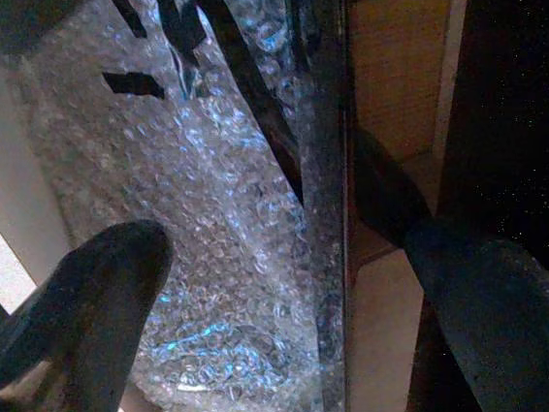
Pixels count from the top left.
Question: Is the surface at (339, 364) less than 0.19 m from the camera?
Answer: yes

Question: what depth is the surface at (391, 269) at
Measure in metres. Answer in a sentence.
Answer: In camera coordinates, the surface at (391, 269) has a depth of 0.110 m.

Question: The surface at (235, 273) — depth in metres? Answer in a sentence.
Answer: The range from the camera to the surface at (235, 273) is 0.125 m.

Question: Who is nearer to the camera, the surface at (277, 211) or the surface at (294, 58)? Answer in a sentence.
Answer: Out of the surface at (277, 211) and the surface at (294, 58), closest to the camera is the surface at (294, 58).

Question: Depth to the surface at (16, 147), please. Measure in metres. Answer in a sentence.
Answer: In camera coordinates, the surface at (16, 147) has a depth of 0.099 m.

